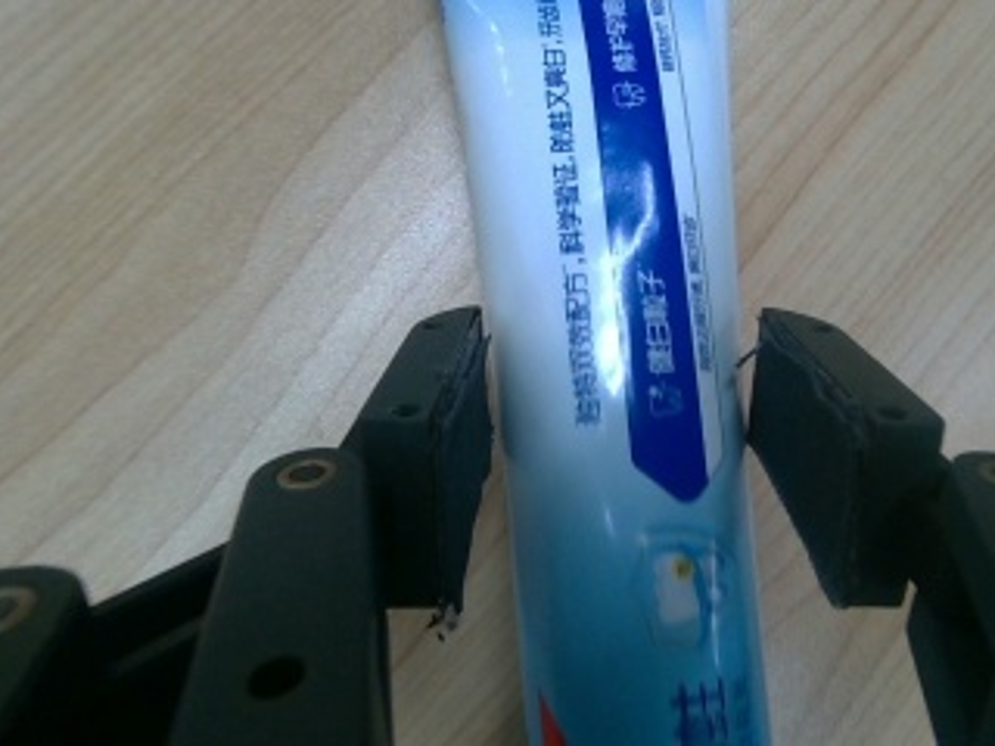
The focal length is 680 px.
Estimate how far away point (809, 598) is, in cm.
12.9
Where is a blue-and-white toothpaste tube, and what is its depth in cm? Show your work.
Location: (595, 76)
Opposite edges: (498, 378), (731, 364)
Span in the image = sqrt((731 - 498)^2 + (378 - 364)^2) = 233 px
Real span ≈ 3.4 cm
Distance = focal length * real span / span in the image = 680 * 3.4 / 233 = 9.9 cm
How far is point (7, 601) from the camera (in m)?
0.055
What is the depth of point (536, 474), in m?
0.096
